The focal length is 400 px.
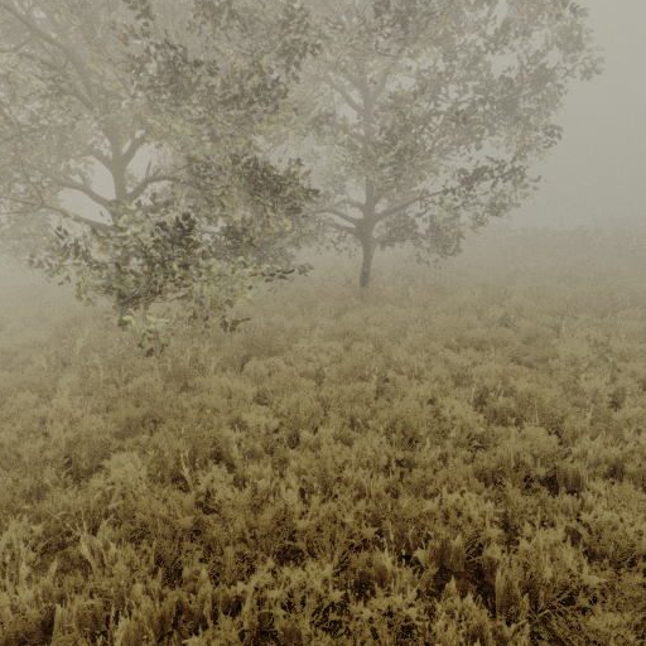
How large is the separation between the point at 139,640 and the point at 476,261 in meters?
22.0

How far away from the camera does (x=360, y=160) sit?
1006 centimetres

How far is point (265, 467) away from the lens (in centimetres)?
464

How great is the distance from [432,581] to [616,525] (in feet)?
5.89

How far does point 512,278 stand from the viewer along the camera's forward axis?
1772 centimetres

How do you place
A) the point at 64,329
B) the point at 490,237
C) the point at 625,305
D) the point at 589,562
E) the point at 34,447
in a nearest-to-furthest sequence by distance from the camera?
the point at 589,562, the point at 34,447, the point at 64,329, the point at 625,305, the point at 490,237

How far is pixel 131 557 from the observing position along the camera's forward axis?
137 inches

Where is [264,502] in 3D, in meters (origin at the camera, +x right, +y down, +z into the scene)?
(-0.60, 1.79, 4.15)

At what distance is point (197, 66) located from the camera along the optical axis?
16.8 ft

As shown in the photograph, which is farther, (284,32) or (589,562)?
(284,32)

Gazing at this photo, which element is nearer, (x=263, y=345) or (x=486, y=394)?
(x=486, y=394)

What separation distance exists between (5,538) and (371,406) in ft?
15.5

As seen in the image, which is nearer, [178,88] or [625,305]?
[178,88]

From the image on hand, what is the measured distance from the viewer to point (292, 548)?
4.07m

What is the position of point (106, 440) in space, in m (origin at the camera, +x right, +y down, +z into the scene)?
(-2.77, 1.49, 5.08)

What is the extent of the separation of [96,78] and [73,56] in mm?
745

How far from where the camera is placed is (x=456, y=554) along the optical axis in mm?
3858

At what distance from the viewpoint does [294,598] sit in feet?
10.6

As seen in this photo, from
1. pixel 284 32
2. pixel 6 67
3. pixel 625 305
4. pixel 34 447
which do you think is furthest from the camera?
pixel 625 305

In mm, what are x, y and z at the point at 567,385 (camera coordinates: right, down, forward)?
(4090, 1022, 7232)

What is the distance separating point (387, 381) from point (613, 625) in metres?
5.01

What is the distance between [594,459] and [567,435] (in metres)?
0.50

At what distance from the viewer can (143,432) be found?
574 centimetres
